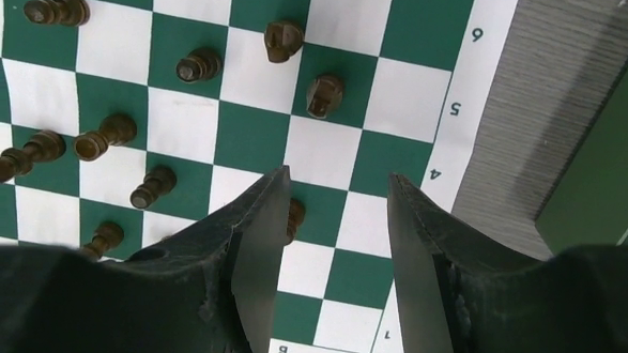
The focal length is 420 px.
Which thirds line would the dark brown pawn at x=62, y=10 have to cross the centre of the frame to reach: left or right? Answer: Right
Which of the image's two halves, left or right, should you print if you want the dark brown pawn out of the print? Answer: Right
